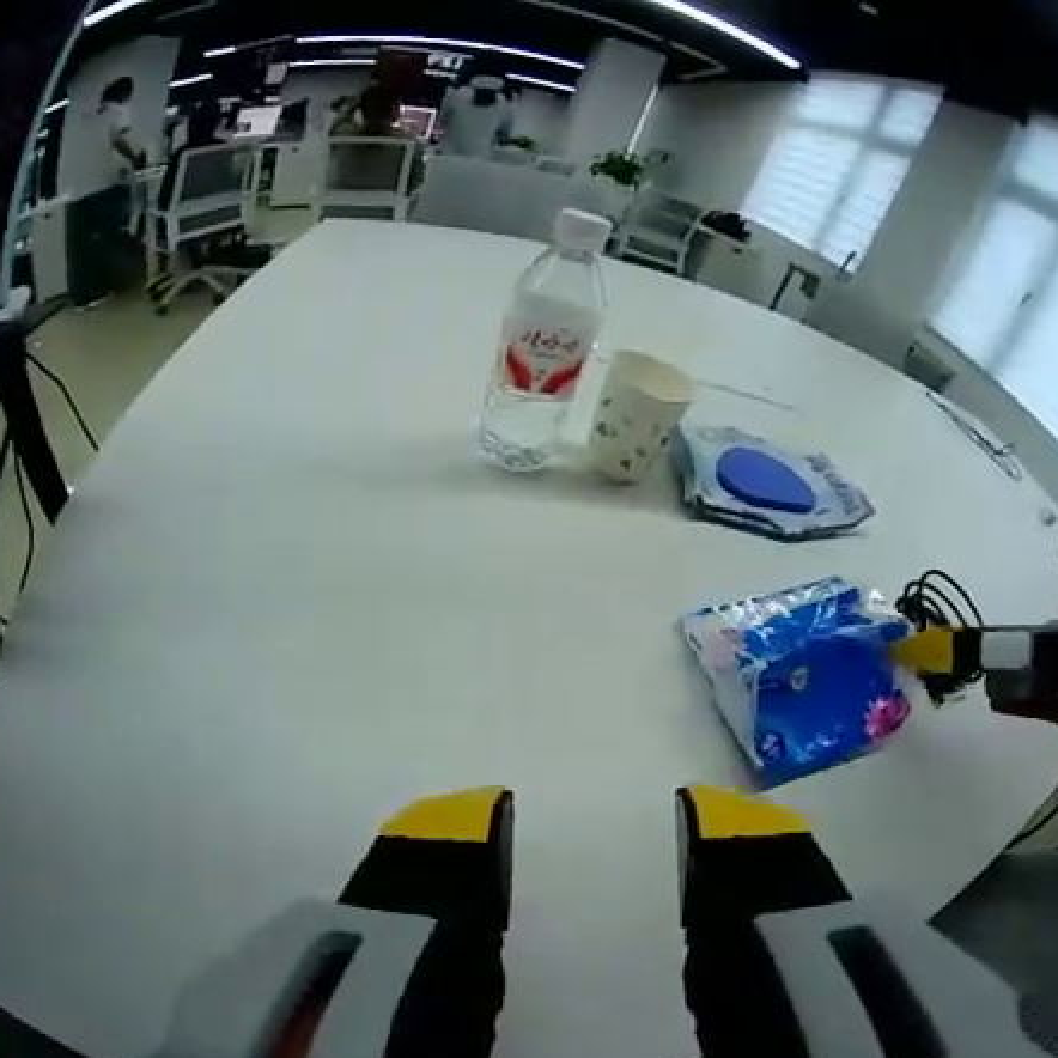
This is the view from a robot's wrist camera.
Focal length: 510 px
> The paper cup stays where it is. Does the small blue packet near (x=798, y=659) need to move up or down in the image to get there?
Up
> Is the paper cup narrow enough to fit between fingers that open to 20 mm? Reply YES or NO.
NO
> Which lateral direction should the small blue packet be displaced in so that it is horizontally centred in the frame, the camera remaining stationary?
Left
